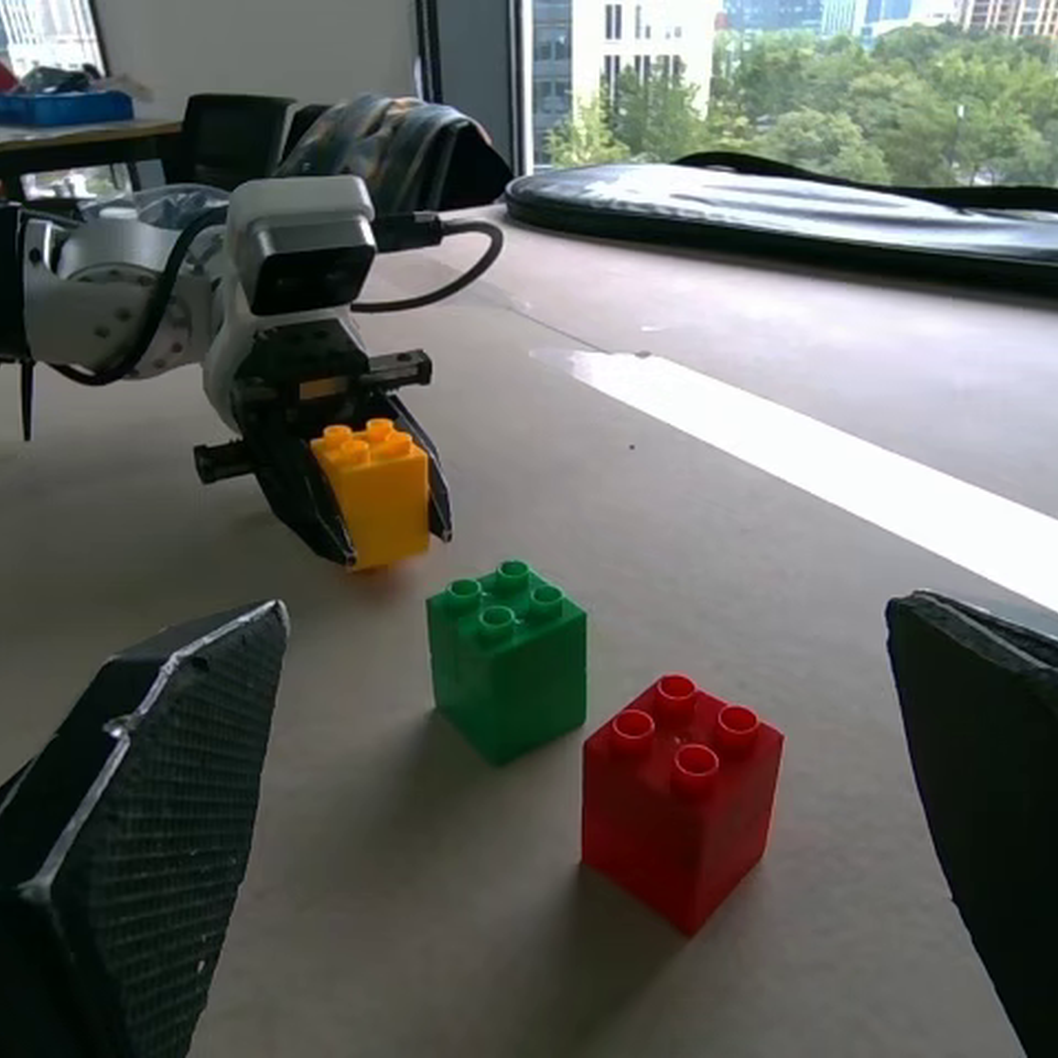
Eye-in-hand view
Query: The red cube seen at (684,765) stays put while the yellow cube seen at (375,468) is moved to it. Is that move closer to the camera or farther from the camera?
Result: Closer
Query: Along the camera's axes, how far is it from the yellow cube seen at (375,468) to the green cube seen at (508,633) in each of left/right, up/down and forward/back?
Result: Right by 4.3 cm, down by 4.6 cm and back by 6.4 cm
Query: I'm curious, is the yellow cube seen at (375,468) narrower than 1 cm? Return a boolean.
Result: False
Query: With respect to the yellow cube seen at (375,468), is the red cube seen at (684,765) on the right or the left as seen in the photo?
Result: Right
Query: Vertical direction only, in the image: which way is the yellow cube seen at (375,468) from the red cube seen at (684,765), up or down?
Result: Up
Query: Fingers open to 7 cm. Is the green cube seen at (508,633) narrow enough for them? Return a boolean.
Result: True
